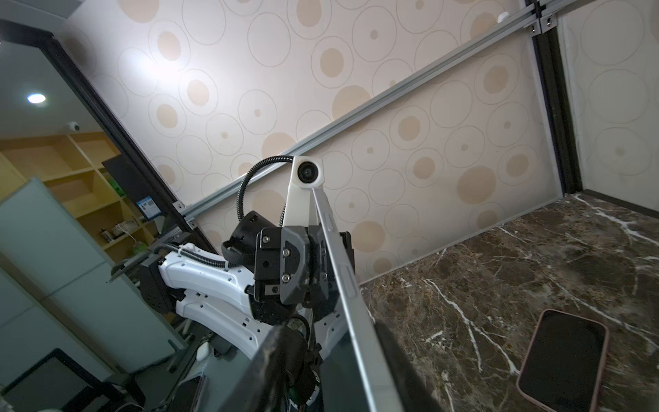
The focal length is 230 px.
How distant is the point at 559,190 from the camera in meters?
0.643

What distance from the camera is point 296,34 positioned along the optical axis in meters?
0.546

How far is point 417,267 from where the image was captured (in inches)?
25.35

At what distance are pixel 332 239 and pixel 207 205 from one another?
67.8cm

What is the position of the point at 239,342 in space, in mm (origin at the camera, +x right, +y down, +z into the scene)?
(-167, 239, 426)

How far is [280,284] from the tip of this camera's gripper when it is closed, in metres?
0.125

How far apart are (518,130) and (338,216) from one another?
522 mm

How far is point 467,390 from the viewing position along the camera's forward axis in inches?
14.40

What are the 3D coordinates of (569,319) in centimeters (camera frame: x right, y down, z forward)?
(38.8, 17.4, 37.1)

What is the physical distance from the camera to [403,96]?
582 millimetres

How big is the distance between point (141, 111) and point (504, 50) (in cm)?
92.6

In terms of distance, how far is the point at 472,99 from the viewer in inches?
22.80

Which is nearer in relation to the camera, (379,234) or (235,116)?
(235,116)

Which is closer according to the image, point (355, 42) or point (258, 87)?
point (355, 42)

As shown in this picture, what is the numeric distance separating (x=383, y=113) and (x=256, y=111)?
1.096ft

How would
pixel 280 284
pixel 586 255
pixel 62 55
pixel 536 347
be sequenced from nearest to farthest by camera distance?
pixel 280 284
pixel 536 347
pixel 586 255
pixel 62 55

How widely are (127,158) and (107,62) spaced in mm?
225

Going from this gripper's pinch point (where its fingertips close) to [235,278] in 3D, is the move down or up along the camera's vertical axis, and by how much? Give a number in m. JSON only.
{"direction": "down", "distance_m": 0.056}

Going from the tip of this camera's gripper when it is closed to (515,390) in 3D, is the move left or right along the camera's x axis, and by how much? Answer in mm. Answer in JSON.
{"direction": "right", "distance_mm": 274}

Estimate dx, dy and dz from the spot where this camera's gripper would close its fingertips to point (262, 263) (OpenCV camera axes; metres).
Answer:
(-0.065, 0.004, 0.131)

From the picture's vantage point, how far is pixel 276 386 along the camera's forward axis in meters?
0.064

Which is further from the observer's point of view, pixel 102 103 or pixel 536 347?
pixel 102 103

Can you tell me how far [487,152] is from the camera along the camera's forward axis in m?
0.621

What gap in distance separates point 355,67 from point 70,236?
109.83 inches

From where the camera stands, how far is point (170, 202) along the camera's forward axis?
2.248ft

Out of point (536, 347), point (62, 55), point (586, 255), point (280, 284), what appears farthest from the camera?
point (62, 55)

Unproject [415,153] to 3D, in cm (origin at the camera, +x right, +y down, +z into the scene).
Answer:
(23.5, -13.0, 62.9)
